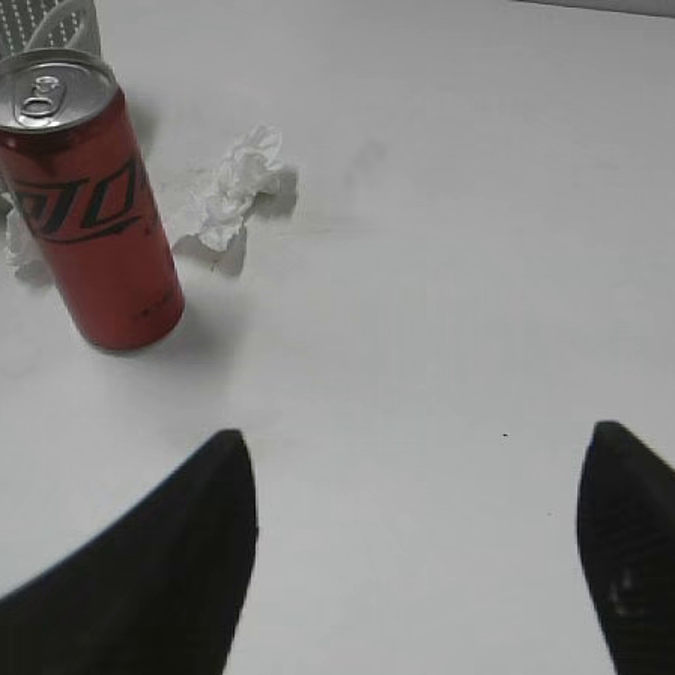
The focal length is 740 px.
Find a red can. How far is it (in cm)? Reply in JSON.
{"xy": [51, 105], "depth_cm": 27.8}
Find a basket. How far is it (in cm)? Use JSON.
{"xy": [74, 23], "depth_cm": 45.2}
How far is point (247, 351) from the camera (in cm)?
38.4
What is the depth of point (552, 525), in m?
0.34
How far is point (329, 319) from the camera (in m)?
0.40
